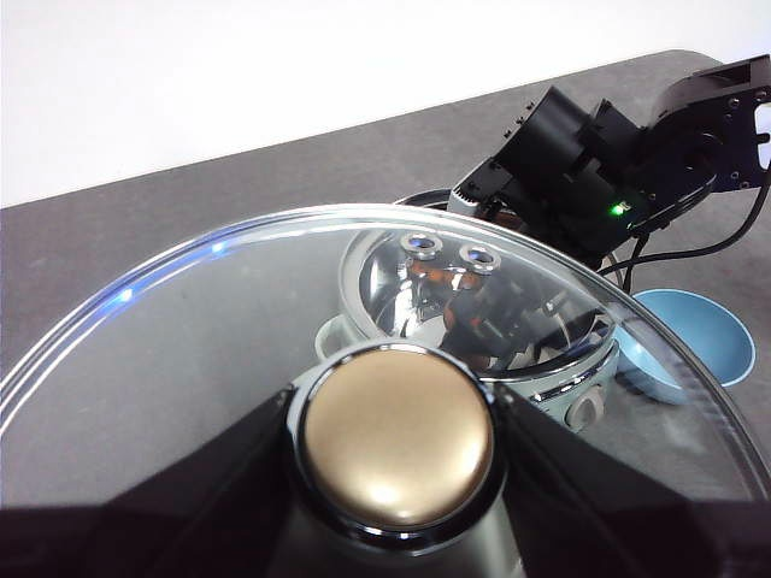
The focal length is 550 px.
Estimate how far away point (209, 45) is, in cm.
74.8
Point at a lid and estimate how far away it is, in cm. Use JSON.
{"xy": [109, 428], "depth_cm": 16.0}
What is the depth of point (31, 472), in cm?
14.8
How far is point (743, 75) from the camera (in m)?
0.306
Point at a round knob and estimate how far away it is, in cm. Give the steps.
Position in the image: (398, 430)
Edges: (302, 438), (492, 438)
Apparent size = 492 - 302 = 190 px
Physical size ≈ 3.6 cm
Distance from the camera = focal length × physical size / apparent size = 550 × 3.6 / 190 = 10.4 cm
